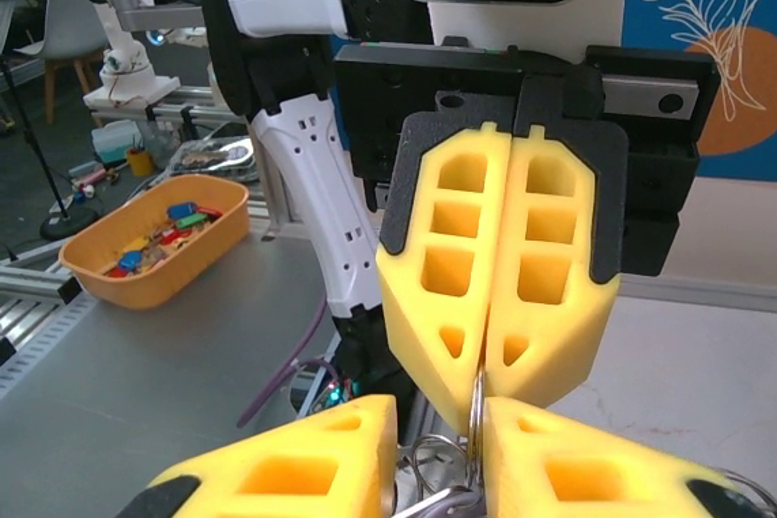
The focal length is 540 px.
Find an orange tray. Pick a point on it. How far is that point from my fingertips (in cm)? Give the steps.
Where the fingertips would meet: pixel (440, 420), depth ~ 9.4 cm
Orange tray: pixel (91, 250), depth ~ 73.4 cm
Ahead = object depth - fingertip depth = 73.4 - 9.4 = 64.0 cm
Right of the fingertips ~ -47.3 cm
Down from the fingertips ~ -0.4 cm
Straight-line distance = sqrt(ahead**2 + right**2 + down**2) = sqrt(64.0**2 + (-47.3)**2 + (-0.4)**2) = 79.6 cm
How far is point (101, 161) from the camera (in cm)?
271.0
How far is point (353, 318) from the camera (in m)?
0.466
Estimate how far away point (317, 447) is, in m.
0.072
